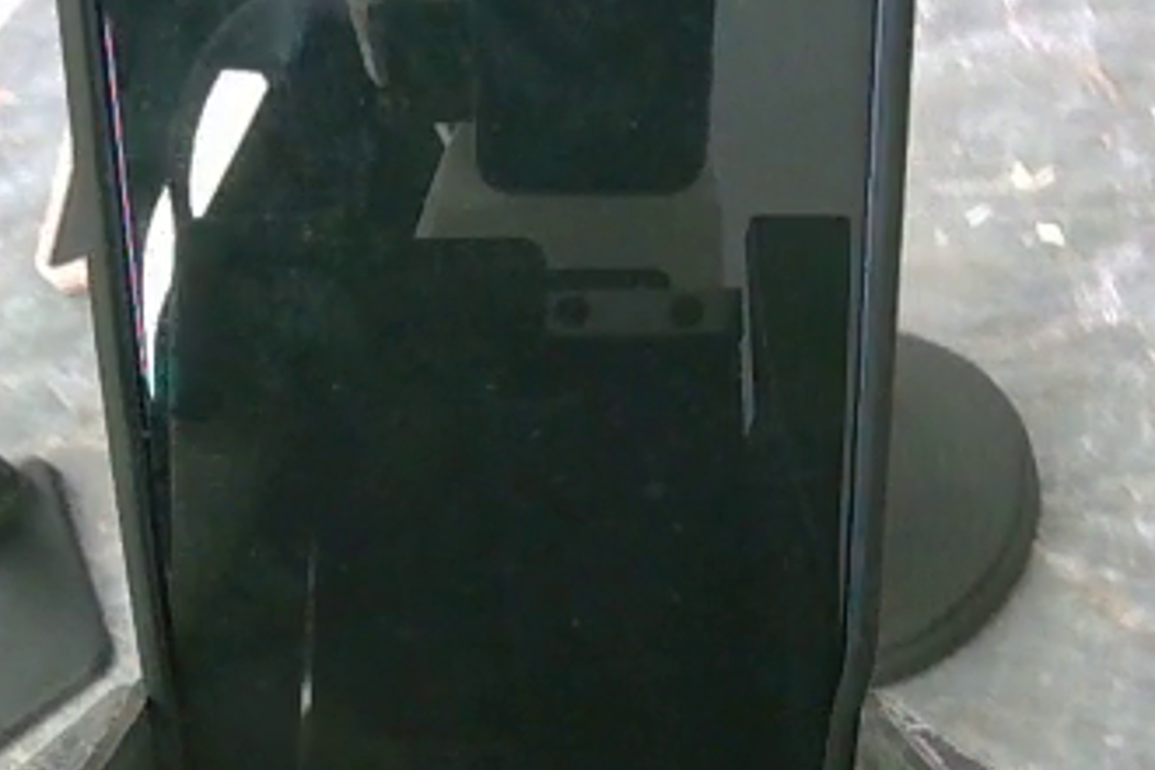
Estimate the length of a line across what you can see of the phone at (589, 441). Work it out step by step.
Physical span ≈ 7.3 cm
Endpoints: (114, 449), (891, 437)
Span in pixels = √((891 - 114)² + (449 - 437)²) = 777 px
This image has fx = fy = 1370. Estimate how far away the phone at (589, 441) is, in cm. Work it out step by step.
Distance = focal length × physical span / span in pixels = 1370 × 7.3 / 777 = 12.9 cm
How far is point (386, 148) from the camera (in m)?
0.120
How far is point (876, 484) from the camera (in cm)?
13.1
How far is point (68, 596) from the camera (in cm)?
48.1
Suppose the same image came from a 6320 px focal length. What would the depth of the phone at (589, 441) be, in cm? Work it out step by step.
Distance = focal length × physical span / span in pixels = 6320 × 7.3 / 777 = 59.4 cm
